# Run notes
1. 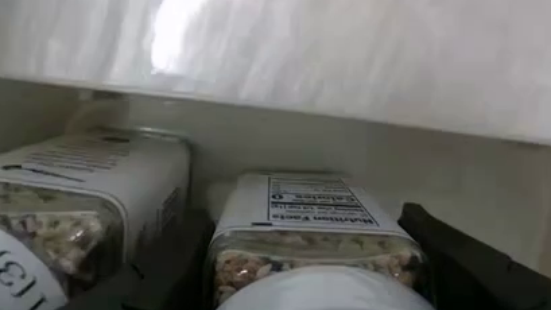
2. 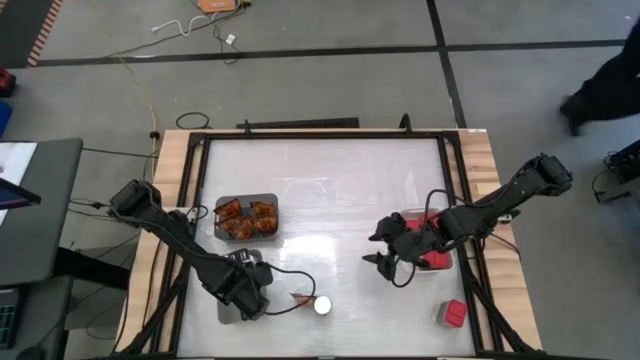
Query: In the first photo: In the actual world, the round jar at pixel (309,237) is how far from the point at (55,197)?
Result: ~4.7 centimetres
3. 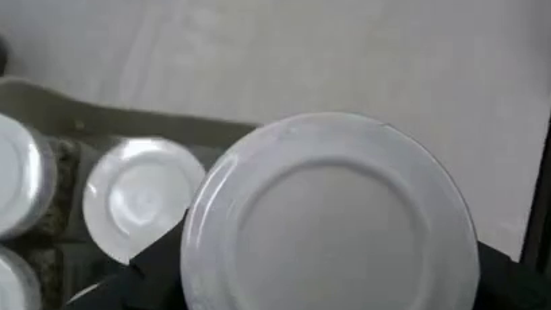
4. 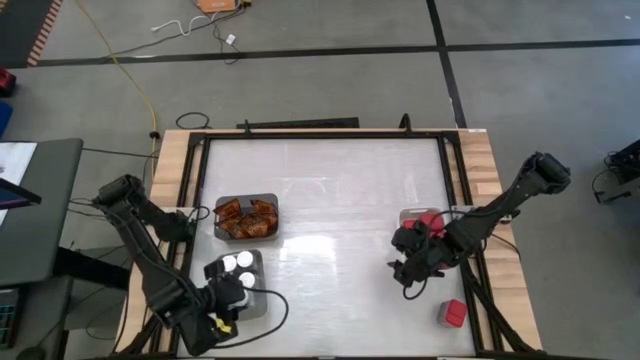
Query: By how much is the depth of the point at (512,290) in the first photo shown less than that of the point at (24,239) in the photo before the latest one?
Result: 9.5 centimetres
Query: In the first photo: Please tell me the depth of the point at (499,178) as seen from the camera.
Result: ~16.4 centimetres
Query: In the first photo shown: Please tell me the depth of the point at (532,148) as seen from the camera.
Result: ~16.2 centimetres
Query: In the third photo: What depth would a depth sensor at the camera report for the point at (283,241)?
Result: ~6.4 centimetres
